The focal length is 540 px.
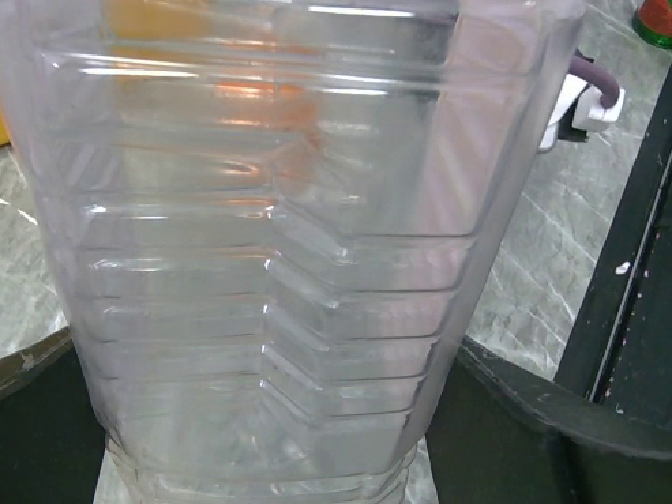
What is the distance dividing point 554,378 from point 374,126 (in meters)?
0.344

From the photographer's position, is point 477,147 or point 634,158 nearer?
point 477,147

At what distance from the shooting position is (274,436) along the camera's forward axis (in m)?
0.112

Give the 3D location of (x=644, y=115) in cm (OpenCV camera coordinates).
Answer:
(27.1, -12.1, 49.2)

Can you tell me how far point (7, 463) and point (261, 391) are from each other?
4.5cm

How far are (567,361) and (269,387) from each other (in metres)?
0.331

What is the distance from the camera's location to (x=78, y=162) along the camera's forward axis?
0.245 feet

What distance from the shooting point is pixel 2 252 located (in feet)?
1.199

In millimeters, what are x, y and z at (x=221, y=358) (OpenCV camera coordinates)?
(-22, 20, 99)

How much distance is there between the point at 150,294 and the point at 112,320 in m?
0.010

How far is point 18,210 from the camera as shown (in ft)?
1.253

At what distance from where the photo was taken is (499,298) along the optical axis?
1.292ft

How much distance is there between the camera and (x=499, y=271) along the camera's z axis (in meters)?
0.404

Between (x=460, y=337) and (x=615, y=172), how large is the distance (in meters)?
0.412

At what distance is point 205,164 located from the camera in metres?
0.077

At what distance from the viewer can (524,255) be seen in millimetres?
412

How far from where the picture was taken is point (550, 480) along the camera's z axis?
75mm

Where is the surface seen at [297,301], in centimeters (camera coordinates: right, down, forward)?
(-0.7, 0.9, 9.2)

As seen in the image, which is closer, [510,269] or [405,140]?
[405,140]

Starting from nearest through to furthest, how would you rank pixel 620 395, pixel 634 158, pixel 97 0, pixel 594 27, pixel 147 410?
pixel 97 0
pixel 147 410
pixel 620 395
pixel 634 158
pixel 594 27

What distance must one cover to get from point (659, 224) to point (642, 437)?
16.87 inches

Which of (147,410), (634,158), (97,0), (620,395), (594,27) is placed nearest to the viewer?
(97,0)
